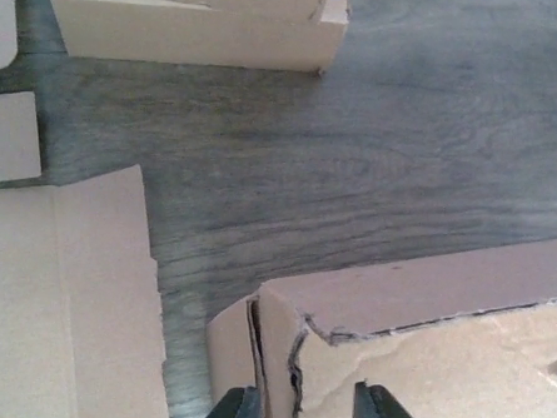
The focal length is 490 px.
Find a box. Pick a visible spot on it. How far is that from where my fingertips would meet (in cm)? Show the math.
Where the fingertips would meet: at (308, 414), depth ≈ 9.5 cm
Box: at (104, 24), depth ≈ 30.0 cm
Ahead = object depth - fingertip depth = 30.0 - 9.5 = 20.5 cm
Right of the fingertips ≈ -12.5 cm
Down from the fingertips ≈ -16.5 cm
Total distance = √(ahead² + right² + down²) = √(20.5² + (-12.5)² + (-16.5)²) = 29.1 cm
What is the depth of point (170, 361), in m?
0.302
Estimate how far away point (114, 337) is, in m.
0.276
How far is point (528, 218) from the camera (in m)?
0.395
